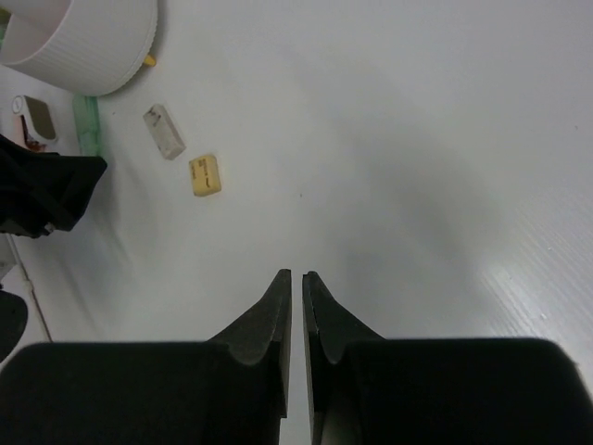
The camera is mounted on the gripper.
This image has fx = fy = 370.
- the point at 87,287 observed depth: 38.2 cm
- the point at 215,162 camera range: 32.7 cm
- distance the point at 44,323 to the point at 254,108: 33.7 cm
